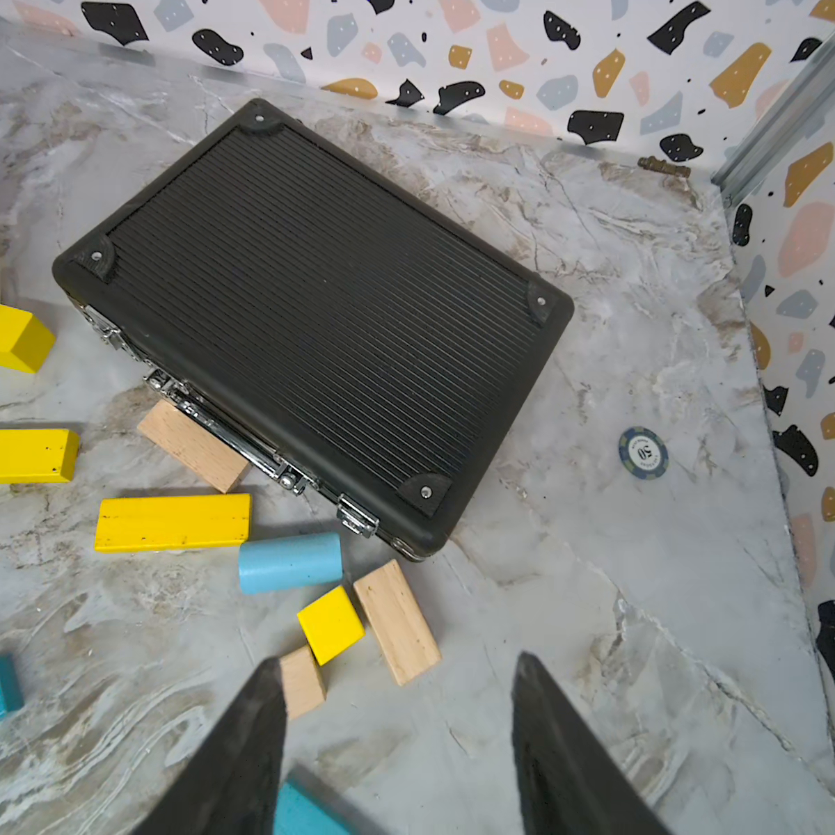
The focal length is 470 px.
Which side of the image centre is crowded by the short yellow bar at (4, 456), left or right? -> left
If the image were rotated 90 degrees counterclockwise, would the short yellow bar be above or below the yellow cube at (329, 621)? -> below
If the box drawn around the chunky yellow block at (157, 523) is expanded until it covers the yellow cube at (329, 621) too, which vertical edge of the box stays where it was, the left or right one? -> left
Cropping slivers off the image's lower edge, which object is lost sooner, the short yellow bar or the yellow cube at (329, 621)? -> the yellow cube
